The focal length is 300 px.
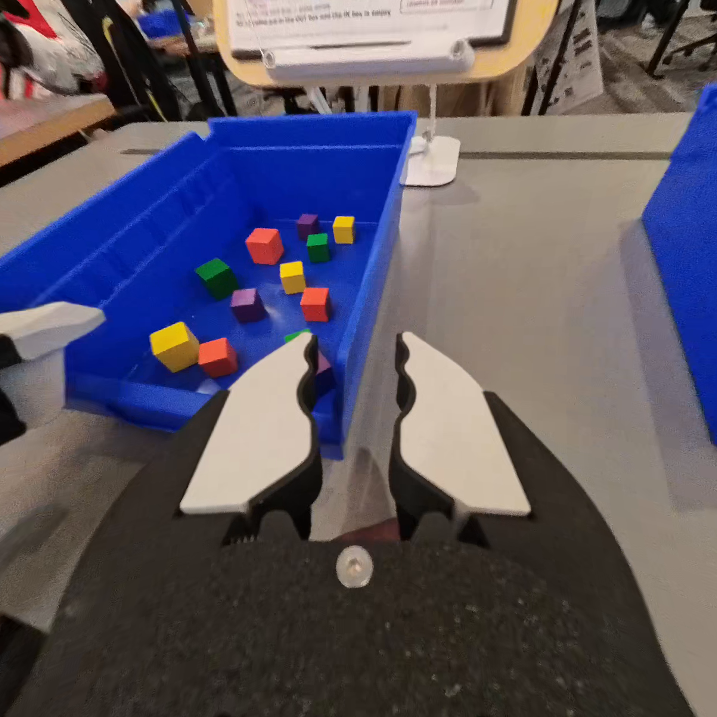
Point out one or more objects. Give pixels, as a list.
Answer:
- green cube [295,334]
- purple cube [324,374]

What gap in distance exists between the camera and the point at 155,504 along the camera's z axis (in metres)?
0.06

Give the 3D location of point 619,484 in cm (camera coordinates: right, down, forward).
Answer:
(14.6, 7.0, 16.8)

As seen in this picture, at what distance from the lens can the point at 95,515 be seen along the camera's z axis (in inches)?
7.12

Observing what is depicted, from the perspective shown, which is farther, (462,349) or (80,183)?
(80,183)

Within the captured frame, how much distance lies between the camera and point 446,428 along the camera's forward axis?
0.08 metres

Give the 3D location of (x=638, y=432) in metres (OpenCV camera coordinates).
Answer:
(0.172, 0.045, 0.184)

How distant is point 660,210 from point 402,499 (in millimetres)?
375

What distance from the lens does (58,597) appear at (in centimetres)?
15.7

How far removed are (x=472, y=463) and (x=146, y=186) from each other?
0.32 meters

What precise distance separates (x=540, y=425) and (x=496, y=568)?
6.75 inches

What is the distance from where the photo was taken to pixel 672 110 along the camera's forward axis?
2288 mm

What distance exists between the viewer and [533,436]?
78mm

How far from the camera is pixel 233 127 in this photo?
305mm

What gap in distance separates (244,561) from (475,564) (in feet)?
0.12

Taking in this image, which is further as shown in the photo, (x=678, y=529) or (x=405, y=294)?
(x=405, y=294)

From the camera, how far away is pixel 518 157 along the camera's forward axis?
42.9cm

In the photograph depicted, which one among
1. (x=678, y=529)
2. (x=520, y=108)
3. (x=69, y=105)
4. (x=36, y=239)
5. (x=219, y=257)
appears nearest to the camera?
(x=678, y=529)
